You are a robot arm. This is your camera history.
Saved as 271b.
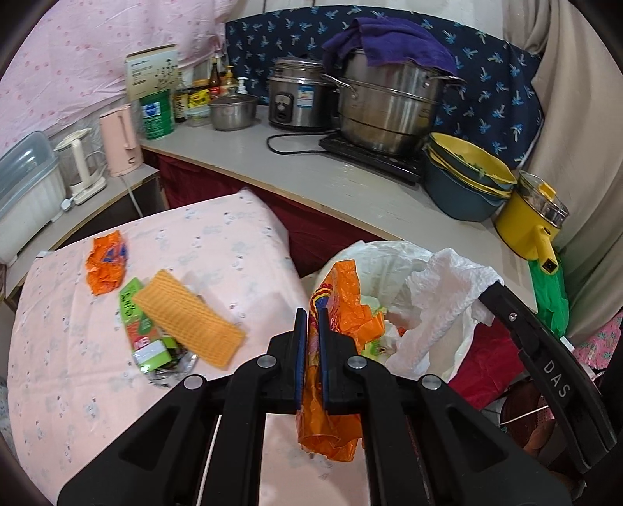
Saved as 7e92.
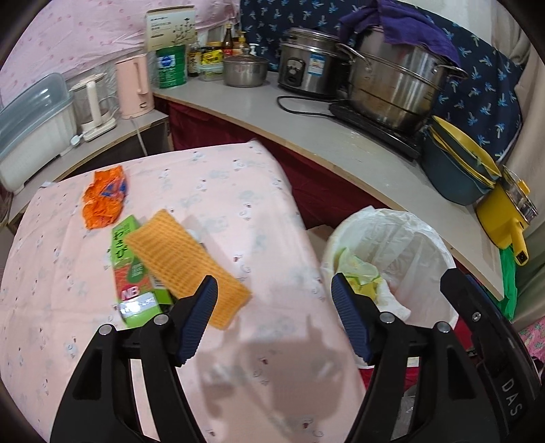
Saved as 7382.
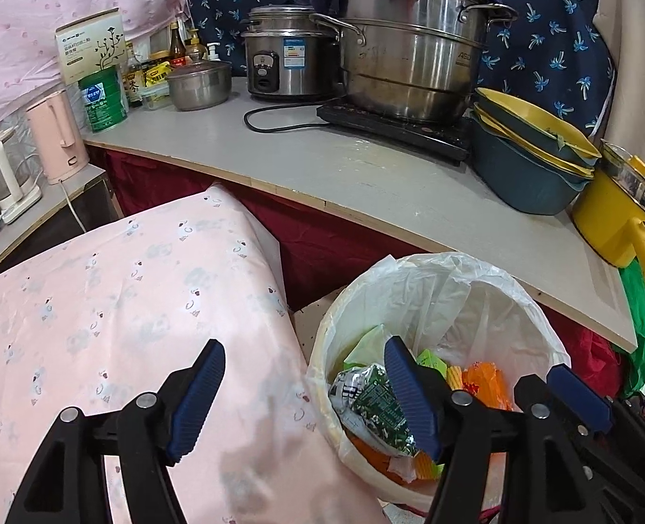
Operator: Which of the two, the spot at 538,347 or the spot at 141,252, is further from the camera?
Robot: the spot at 141,252
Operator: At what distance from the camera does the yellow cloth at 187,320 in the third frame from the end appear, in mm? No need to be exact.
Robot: 246 mm
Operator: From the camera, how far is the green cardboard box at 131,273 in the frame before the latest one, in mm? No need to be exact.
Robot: 174 mm
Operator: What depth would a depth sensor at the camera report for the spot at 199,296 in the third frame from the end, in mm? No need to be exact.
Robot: 318 mm
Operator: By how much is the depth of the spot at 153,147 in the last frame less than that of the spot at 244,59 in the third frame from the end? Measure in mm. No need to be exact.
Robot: 413 mm
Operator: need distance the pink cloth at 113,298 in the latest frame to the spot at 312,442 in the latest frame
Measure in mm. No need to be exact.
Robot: 258 mm
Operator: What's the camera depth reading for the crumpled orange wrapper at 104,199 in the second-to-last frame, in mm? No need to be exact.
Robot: 269 mm
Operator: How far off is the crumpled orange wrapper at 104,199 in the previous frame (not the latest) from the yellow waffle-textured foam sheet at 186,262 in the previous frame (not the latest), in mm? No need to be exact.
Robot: 222 mm
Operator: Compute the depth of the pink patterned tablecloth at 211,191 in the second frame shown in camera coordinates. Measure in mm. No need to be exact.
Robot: 332 mm
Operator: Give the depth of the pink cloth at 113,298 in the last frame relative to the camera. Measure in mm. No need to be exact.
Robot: 264 mm
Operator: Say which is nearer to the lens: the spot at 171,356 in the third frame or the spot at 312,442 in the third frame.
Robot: the spot at 312,442 in the third frame
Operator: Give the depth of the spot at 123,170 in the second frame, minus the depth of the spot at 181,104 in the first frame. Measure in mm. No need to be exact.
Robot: -436 mm
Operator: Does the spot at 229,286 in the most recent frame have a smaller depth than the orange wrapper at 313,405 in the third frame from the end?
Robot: no
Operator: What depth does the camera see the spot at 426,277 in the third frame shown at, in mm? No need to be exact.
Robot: 308 mm
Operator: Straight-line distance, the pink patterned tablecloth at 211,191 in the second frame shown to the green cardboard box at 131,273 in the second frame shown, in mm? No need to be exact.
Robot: 193 mm
